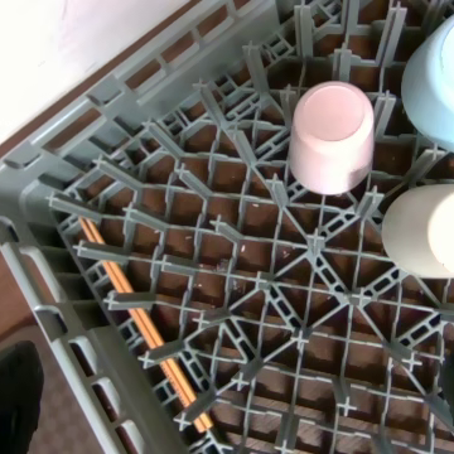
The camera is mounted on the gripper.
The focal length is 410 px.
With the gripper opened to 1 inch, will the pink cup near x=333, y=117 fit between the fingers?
Nope
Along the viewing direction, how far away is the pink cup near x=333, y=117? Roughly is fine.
Around 12 inches
